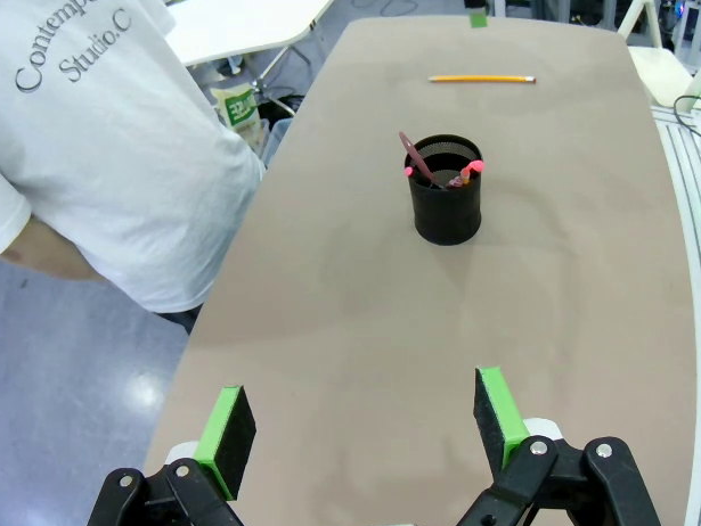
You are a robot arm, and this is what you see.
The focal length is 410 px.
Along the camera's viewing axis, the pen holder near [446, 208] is 0.422m out.
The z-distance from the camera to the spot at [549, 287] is 0.422m.
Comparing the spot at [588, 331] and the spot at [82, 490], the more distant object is the spot at [82, 490].
